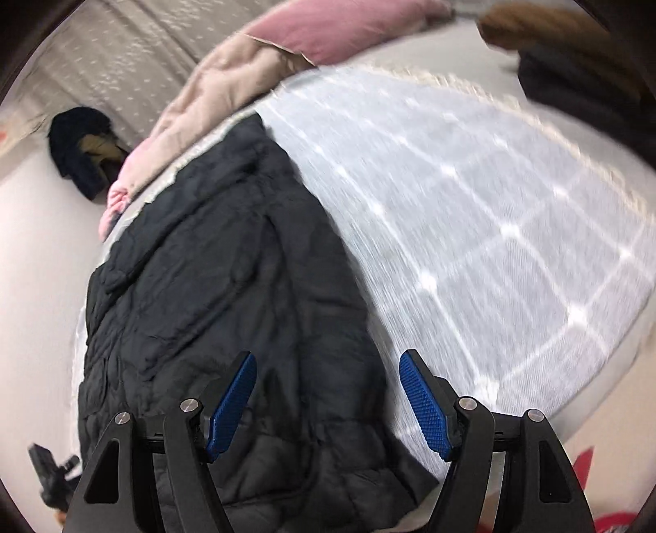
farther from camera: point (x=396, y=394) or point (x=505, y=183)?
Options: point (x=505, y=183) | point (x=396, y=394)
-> point (x=505, y=183)
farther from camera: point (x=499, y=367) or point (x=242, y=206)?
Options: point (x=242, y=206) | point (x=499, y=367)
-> point (x=242, y=206)
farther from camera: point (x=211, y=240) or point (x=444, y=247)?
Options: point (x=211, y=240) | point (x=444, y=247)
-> point (x=211, y=240)
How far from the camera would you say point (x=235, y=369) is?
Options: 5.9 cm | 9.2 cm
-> 9.2 cm
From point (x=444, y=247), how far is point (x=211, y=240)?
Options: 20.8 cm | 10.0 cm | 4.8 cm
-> 20.8 cm
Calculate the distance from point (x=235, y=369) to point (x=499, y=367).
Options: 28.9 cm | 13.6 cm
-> 13.6 cm
